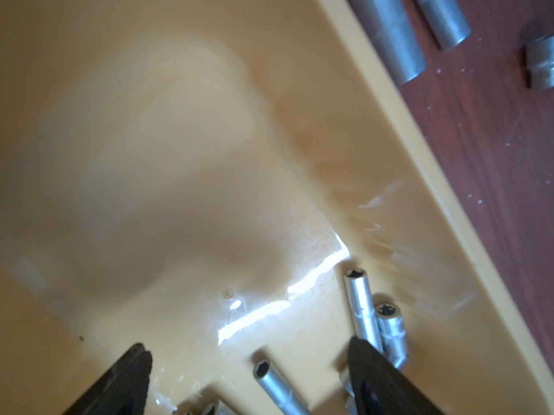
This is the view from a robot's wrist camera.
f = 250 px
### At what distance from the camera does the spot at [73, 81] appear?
0.102 metres

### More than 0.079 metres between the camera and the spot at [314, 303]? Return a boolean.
true

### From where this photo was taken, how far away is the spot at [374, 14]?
0.118 metres

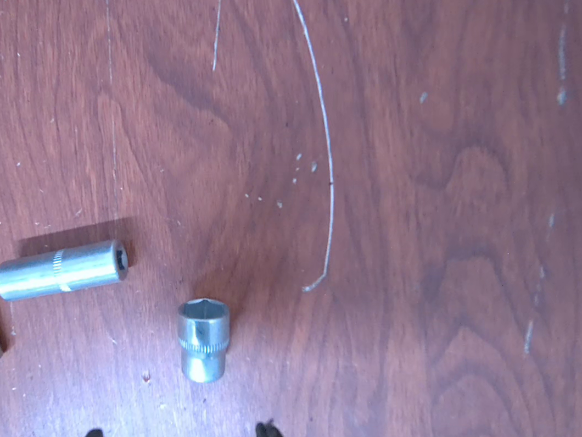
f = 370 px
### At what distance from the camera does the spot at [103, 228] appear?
0.126 metres

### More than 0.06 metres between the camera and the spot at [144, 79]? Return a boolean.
true

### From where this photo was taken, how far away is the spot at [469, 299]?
0.140 metres

